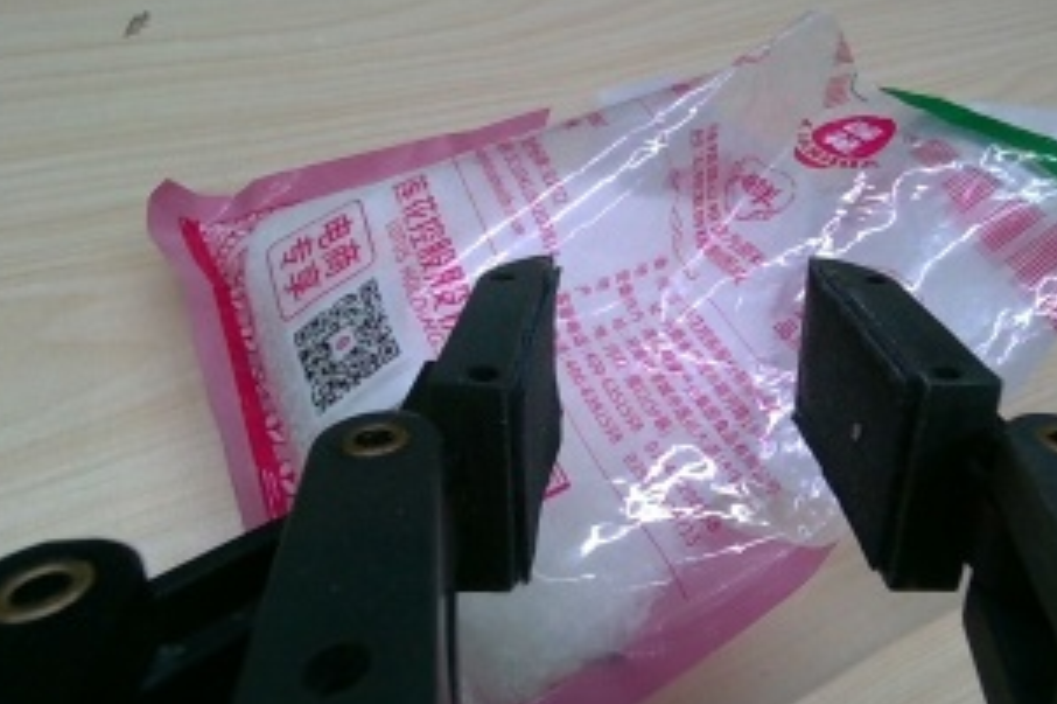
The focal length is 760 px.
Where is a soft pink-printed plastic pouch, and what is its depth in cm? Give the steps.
Pixel: (663, 253)
Endpoints: (668, 84), (798, 582)
Apparent size = sqrt((798 - 668)**2 + (582 - 84)**2) = 515 px
True size ~ 11.0 cm
Distance from the camera = focal length * true size / apparent size = 760 * 11.0 / 515 = 16.2 cm
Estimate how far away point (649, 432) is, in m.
0.151
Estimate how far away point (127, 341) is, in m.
0.180
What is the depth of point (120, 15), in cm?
25.8
